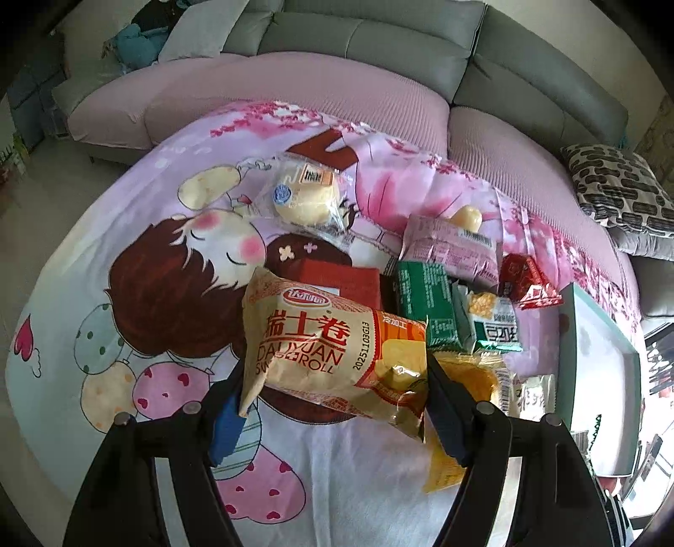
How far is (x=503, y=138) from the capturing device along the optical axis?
0.48 metres

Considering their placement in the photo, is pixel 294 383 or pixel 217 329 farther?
pixel 217 329

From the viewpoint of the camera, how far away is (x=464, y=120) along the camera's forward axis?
21.61 inches

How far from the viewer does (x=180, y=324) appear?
0.536 feet

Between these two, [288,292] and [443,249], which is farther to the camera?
[443,249]

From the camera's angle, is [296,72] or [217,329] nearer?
[217,329]

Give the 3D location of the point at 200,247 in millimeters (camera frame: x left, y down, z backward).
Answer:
(114, -36, -195)

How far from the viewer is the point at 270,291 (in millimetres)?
97

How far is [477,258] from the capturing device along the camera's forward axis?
0.20 m

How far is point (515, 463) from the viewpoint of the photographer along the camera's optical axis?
0.13 meters

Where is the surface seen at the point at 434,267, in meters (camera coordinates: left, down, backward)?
(-0.081, -0.018, -0.201)

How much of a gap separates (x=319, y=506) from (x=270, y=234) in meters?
0.21

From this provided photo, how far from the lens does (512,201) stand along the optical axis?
1.084 ft

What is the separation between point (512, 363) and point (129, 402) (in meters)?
0.32

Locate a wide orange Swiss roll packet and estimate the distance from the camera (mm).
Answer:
[332, 349], 84 mm

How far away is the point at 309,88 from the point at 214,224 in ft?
1.42

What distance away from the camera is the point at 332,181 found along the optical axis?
0.20 metres

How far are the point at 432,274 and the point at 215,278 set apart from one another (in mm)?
172
